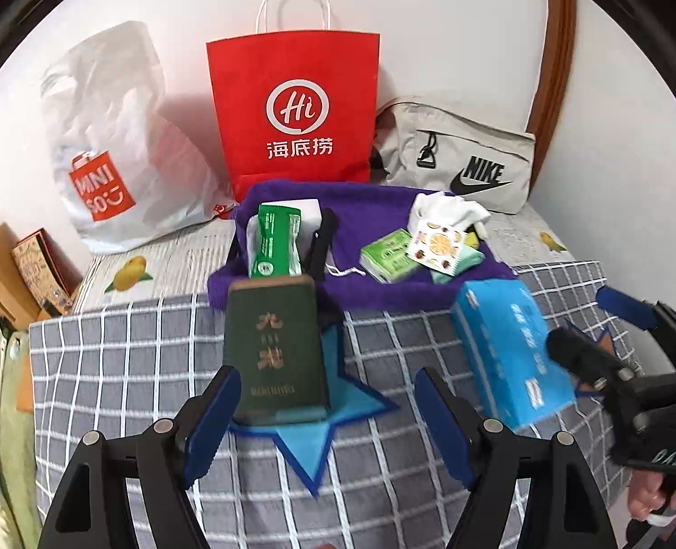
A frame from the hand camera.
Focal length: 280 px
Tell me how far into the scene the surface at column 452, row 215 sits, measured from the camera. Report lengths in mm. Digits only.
326
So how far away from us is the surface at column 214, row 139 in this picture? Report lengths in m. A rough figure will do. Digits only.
0.43
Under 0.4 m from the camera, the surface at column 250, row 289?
Yes.
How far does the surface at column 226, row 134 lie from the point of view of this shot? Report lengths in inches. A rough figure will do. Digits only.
13
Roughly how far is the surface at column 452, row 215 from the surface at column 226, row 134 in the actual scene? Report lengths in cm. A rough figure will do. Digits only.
33
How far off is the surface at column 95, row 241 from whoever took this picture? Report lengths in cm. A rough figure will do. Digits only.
31
